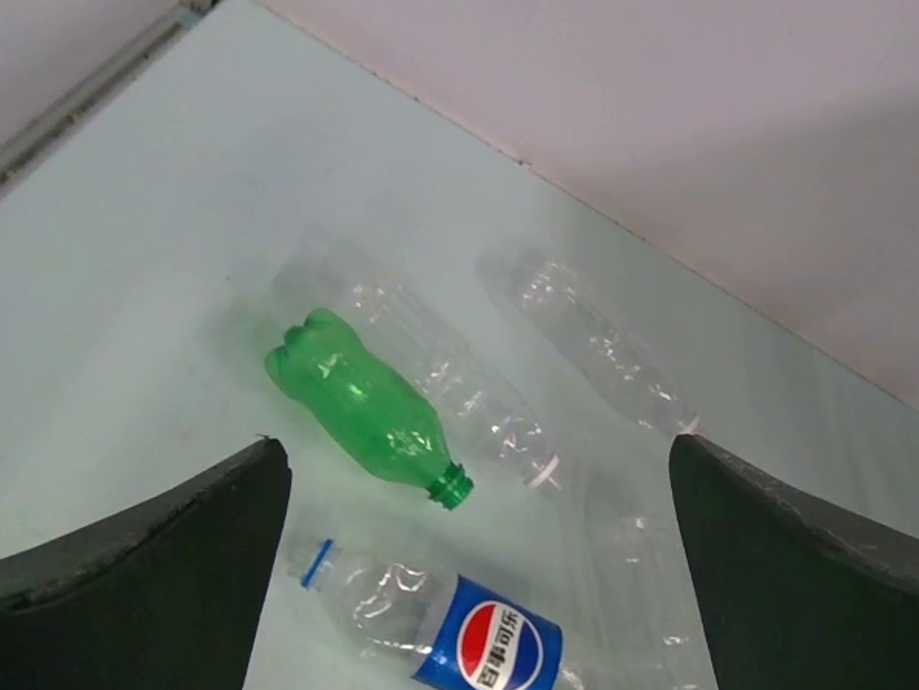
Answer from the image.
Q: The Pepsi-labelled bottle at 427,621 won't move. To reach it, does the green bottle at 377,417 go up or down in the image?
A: Down
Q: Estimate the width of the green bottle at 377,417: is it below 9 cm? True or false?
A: True
